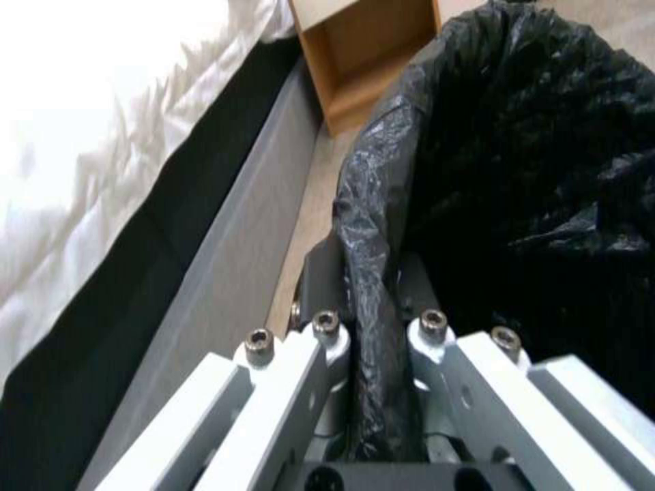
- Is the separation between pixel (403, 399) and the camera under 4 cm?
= Nope
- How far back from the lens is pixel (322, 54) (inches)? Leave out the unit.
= 44.7
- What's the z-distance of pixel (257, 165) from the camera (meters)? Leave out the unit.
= 0.772
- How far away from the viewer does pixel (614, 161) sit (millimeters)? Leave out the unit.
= 160
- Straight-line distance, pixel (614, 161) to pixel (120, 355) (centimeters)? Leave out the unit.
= 50.1
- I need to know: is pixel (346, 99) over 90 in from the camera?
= Nope
